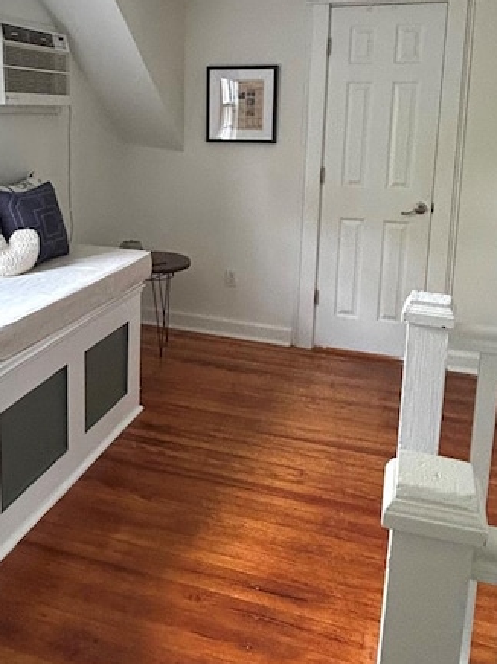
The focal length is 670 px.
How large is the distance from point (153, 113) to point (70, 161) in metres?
0.60

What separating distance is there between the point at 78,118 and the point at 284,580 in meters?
2.67

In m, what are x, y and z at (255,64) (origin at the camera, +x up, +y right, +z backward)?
(1.63, 0.05, -3.94)

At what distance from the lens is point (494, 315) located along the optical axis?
4.06 metres

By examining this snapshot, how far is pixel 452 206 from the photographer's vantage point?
3.93 m

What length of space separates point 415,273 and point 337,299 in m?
0.49

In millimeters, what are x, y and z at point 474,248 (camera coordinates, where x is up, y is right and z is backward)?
(498, 1268, -3978)

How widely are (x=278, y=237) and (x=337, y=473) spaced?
1.72 meters

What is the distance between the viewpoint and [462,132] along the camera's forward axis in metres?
3.79

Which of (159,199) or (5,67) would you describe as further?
(159,199)

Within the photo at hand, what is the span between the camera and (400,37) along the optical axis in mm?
3707

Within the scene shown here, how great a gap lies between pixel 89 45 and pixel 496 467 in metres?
2.86

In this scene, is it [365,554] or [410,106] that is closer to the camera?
[365,554]

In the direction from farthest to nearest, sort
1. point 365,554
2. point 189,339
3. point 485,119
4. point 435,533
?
point 189,339 > point 485,119 > point 365,554 > point 435,533

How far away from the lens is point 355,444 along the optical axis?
3267mm

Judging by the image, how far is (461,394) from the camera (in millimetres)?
3882

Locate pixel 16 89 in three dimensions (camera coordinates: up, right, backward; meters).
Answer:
(1.16, -1.11, -2.98)

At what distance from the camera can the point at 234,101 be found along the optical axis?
4034 mm

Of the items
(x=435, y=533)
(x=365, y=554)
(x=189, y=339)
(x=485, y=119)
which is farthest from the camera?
(x=189, y=339)

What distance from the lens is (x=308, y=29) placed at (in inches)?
149

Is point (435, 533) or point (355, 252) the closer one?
point (435, 533)

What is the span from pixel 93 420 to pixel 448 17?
111 inches

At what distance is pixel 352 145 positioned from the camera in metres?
3.96
